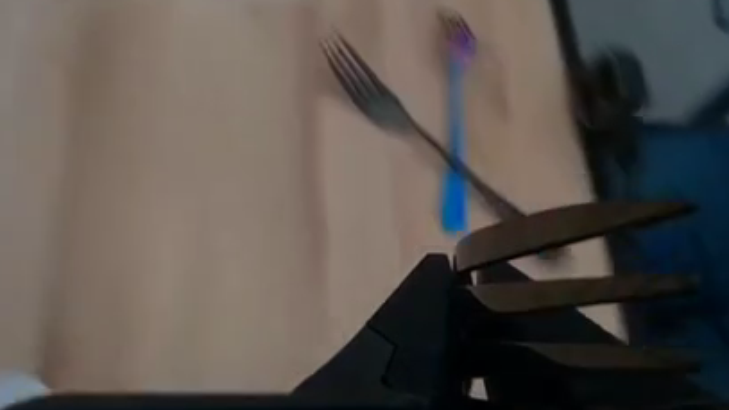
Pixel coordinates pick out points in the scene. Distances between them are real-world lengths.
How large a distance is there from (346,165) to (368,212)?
3.3 centimetres

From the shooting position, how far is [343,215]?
0.355 meters

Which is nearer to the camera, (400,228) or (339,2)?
(400,228)

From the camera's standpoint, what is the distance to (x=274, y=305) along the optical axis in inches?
12.86

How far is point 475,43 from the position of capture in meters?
0.429

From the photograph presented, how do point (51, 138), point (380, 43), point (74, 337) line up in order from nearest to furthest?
point (74, 337) < point (51, 138) < point (380, 43)

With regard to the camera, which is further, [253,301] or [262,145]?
[262,145]

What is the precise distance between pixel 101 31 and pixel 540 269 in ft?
1.021

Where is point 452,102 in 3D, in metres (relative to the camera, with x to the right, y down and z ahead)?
(0.063, -0.072, 0.406)

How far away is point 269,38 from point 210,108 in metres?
0.066

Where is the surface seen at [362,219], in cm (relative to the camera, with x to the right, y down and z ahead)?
(0.0, 0.9, 35.8)

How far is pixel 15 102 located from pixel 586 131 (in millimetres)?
367

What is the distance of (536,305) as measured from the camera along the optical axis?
80mm

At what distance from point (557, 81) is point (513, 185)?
0.350ft

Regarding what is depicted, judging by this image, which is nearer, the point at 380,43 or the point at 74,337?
the point at 74,337

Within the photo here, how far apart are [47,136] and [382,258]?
19.6 cm

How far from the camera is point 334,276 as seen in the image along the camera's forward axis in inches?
13.40

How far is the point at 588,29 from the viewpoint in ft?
1.545

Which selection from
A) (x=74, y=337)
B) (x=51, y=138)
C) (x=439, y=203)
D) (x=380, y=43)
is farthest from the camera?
(x=380, y=43)

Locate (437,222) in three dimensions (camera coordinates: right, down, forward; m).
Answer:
(0.048, 0.011, 0.370)

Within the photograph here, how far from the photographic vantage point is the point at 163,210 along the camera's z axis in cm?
33.0

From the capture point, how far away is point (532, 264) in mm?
377

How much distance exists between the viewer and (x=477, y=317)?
0.299 ft
